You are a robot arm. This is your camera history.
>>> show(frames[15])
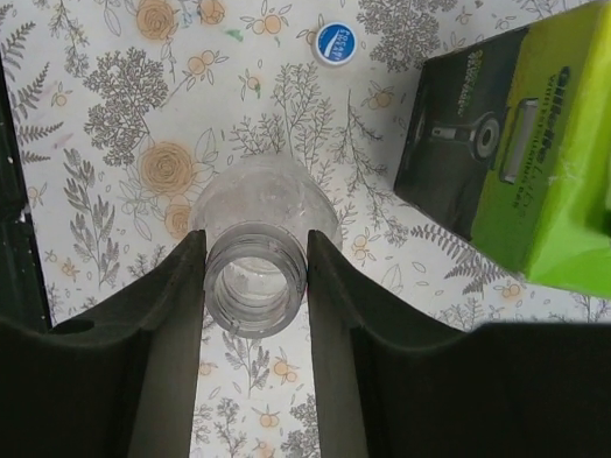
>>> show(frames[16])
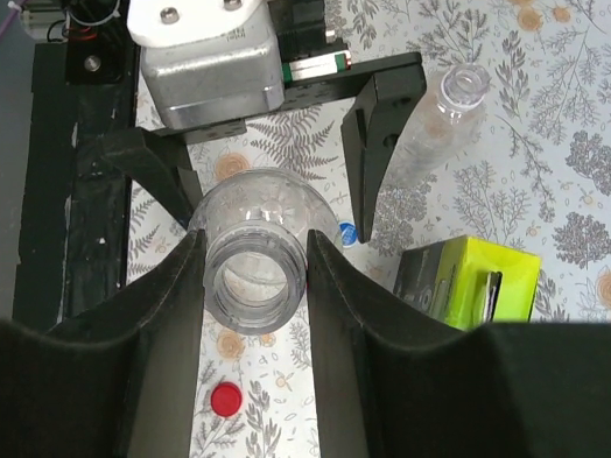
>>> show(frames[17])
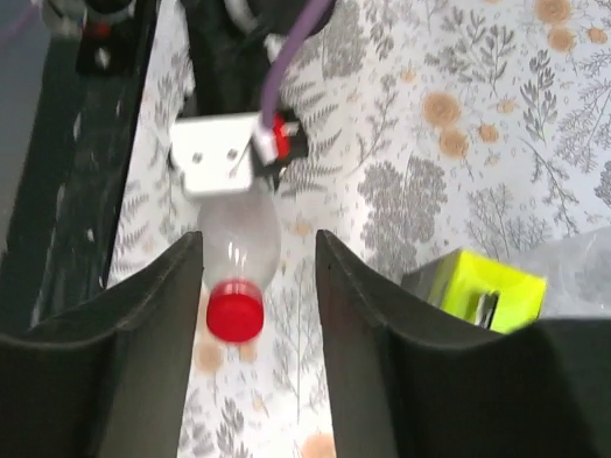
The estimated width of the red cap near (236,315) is 1.2 inches.
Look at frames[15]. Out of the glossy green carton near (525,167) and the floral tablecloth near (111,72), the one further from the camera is the floral tablecloth.
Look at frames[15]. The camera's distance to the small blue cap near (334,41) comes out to 12.1 inches.
